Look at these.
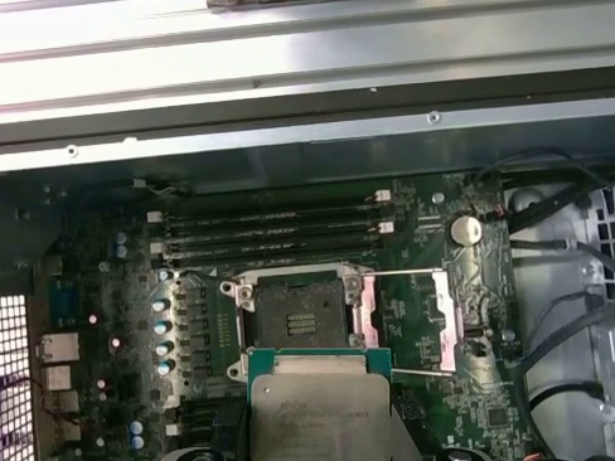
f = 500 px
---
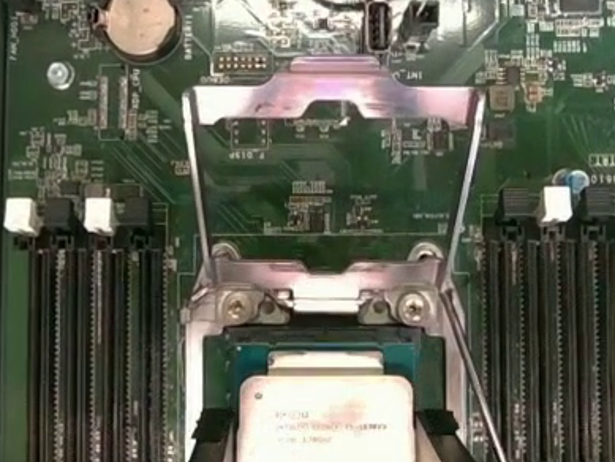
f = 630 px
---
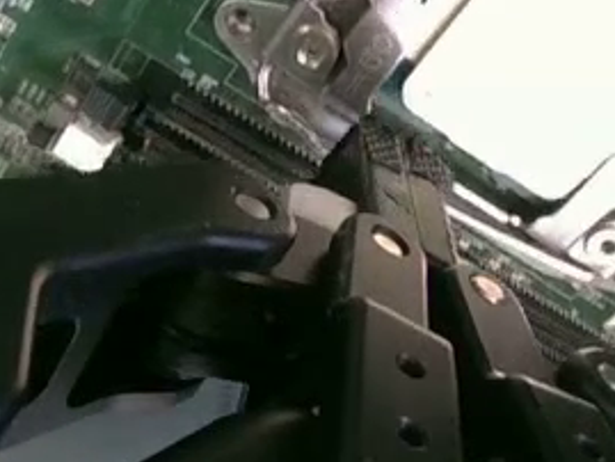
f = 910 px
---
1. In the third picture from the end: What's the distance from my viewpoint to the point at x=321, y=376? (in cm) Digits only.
16.0
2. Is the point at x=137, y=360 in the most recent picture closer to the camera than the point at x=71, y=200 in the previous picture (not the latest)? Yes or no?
Yes.
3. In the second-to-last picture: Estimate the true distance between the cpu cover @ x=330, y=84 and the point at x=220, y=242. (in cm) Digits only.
6.5
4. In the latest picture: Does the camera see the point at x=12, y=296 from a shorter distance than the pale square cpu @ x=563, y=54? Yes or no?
Yes.
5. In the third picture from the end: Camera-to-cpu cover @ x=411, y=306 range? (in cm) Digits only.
33.2
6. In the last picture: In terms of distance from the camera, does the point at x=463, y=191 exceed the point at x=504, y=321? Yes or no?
Yes.
